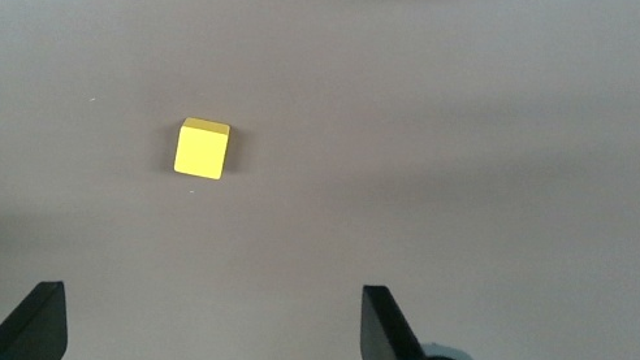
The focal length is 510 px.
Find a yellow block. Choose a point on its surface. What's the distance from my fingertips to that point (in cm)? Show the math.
Where the fingertips would meet: at (218, 298), depth ~ 16.4 cm
Yellow block: at (203, 148), depth ~ 52.4 cm
Ahead = object depth - fingertip depth = 52.4 - 16.4 = 36.0 cm
Right of the fingertips ~ -3.9 cm
Down from the fingertips ~ -2.5 cm
Total distance = sqrt(ahead**2 + right**2 + down**2) = sqrt(36.0**2 + (-3.9)**2 + (-2.5)**2) = 36.3 cm
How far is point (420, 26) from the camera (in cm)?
54.8
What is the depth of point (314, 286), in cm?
60.7
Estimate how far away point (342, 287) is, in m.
0.608
